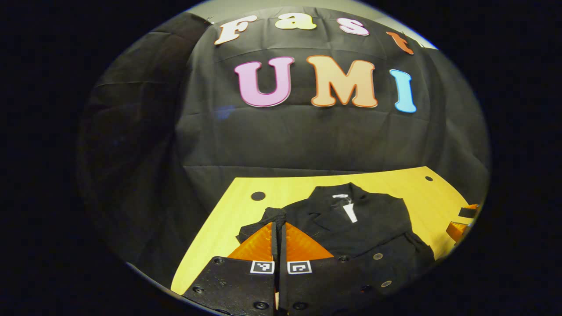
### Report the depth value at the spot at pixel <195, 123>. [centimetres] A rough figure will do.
Somewhere near 65 cm.

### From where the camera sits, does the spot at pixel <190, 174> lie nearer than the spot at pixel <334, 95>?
no

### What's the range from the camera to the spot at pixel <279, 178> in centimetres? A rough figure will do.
I'd estimate 54 cm.

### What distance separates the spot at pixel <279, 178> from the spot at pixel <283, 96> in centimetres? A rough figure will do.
Around 41 cm, point to point.

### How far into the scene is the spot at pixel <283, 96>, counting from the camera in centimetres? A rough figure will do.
57 cm, roughly.

